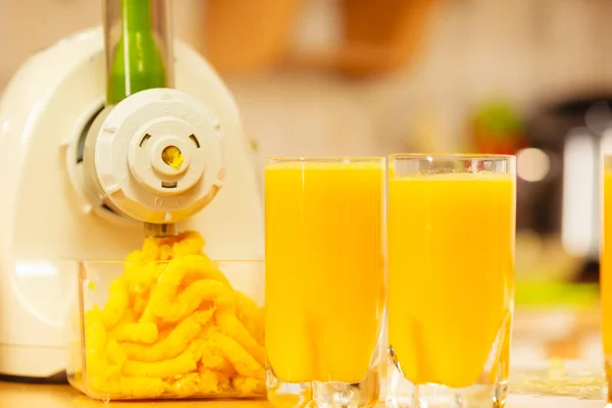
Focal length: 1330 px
How far away from the viewer does the juicer screw cap at pixel (160, 155) sit? Round it. 73 centimetres
how far away is the juicer screw cap at pixel (160, 155) from the glass rim at pixel (452, 156)
Round it. 16 centimetres
Checking: how far is the clear pulp container at pixel (166, 329) from the orange juice at pixel (322, 269)? Round it. 10 centimetres
Range to the orange juice at pixel (322, 269)? Round it. 69 centimetres
